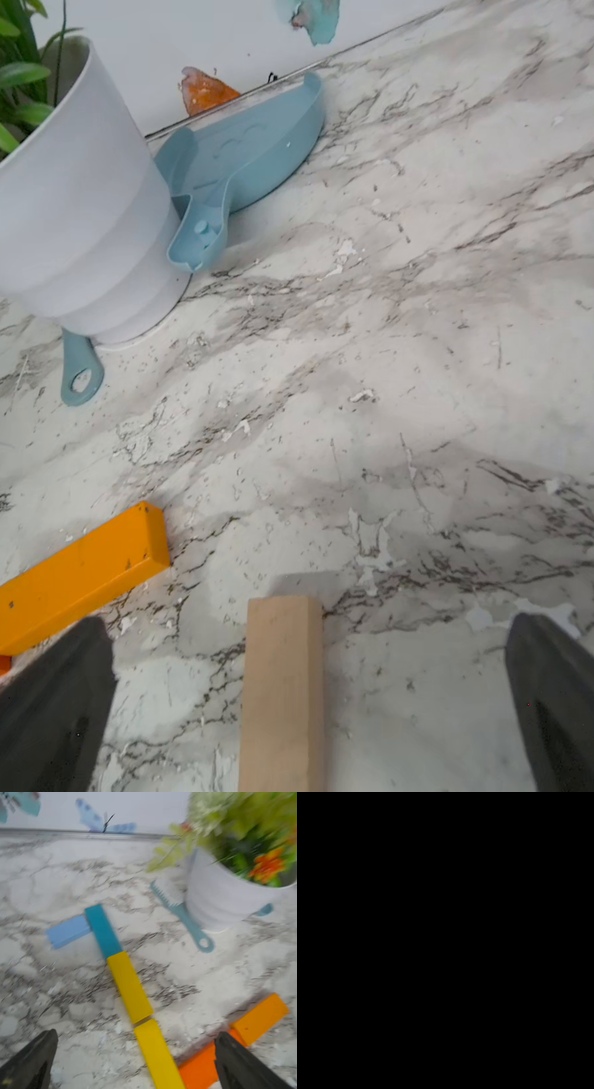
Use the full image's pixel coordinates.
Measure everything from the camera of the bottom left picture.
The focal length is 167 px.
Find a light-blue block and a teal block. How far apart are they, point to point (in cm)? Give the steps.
Light-blue block: pixel (67, 931), depth ≈ 25.0 cm
Teal block: pixel (103, 931), depth ≈ 25.6 cm
Gap across the image ≈ 5.2 cm
Depth gap = 25.6 - 25.0 = 0.6 cm
Total distance = √(gap across the image² + depth gap²) = √(5.2² + 0.6²) = 5.2 cm
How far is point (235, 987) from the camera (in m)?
0.256
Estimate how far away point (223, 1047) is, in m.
0.082
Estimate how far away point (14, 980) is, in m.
0.226
